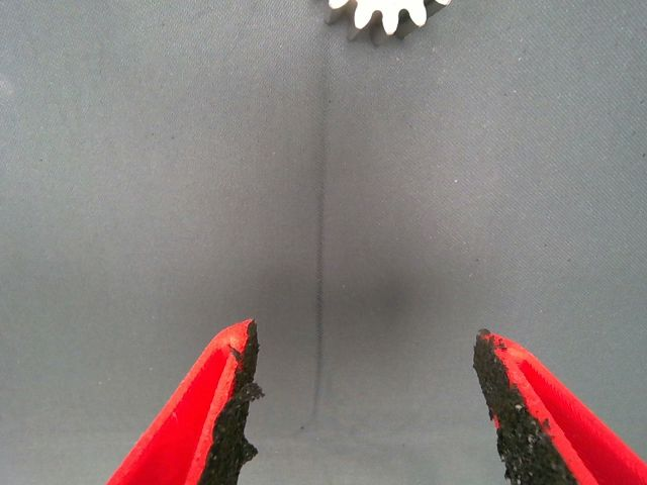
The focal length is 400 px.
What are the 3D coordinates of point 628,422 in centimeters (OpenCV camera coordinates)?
(18.1, 10.6, 23.7)

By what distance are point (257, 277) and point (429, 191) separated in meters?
0.09

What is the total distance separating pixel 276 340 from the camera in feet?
0.67

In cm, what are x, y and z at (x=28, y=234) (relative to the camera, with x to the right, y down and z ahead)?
(-14.0, -0.6, 18.1)

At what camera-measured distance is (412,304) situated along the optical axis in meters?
0.20

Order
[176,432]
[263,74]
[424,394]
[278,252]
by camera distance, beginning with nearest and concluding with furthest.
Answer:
[176,432], [263,74], [278,252], [424,394]

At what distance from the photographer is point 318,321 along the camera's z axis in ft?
0.67

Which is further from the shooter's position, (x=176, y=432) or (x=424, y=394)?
(x=424, y=394)

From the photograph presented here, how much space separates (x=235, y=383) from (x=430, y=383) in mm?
170

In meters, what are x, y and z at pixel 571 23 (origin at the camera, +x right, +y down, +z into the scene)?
(0.098, -0.091, 0.159)

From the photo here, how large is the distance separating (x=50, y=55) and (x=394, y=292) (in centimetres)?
18.0

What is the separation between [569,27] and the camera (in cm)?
16.0

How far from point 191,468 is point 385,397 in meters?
0.18

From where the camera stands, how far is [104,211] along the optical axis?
17.8 centimetres

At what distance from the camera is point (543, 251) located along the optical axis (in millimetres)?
195

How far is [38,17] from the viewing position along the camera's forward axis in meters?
0.15

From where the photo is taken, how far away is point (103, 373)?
20.9 centimetres

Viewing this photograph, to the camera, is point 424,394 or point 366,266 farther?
point 424,394

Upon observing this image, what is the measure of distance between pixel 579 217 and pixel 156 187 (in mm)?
199

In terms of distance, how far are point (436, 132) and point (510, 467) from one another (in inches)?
5.24

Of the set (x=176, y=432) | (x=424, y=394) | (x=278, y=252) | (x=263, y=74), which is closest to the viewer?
(x=176, y=432)

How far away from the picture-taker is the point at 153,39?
0.15 m

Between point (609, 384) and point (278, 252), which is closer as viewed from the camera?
point (278, 252)
